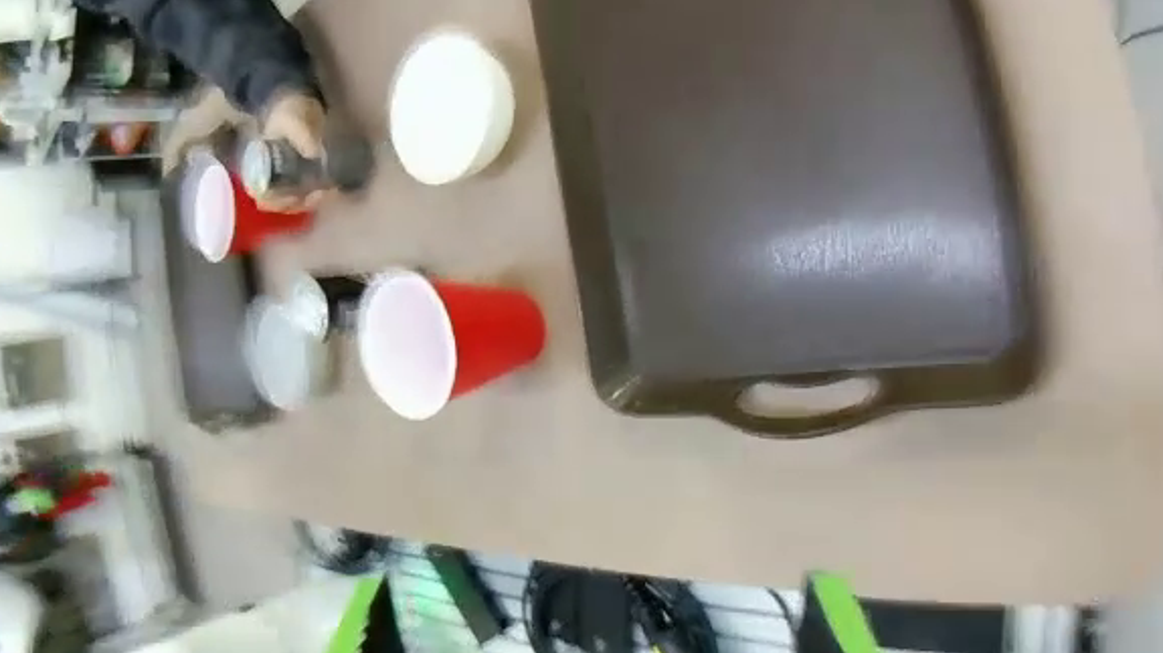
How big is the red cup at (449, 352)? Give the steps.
Real size ≈ 12.4 cm
Endpoints: (357, 336), (524, 365)
Size in pixels = √((524 - 357)² + (365 - 336)²) = 169 px
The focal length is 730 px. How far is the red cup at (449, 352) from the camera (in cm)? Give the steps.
Distance = focal length · real size / size in pixels = 730 · 12.4 / 169 = 53.6 cm
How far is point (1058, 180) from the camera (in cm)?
31.0
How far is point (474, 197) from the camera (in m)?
0.566
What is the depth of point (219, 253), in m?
0.641
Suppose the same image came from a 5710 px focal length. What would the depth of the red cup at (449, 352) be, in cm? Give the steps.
Distance = focal length · real size / size in pixels = 5710 · 12.4 / 169 = 419.0 cm
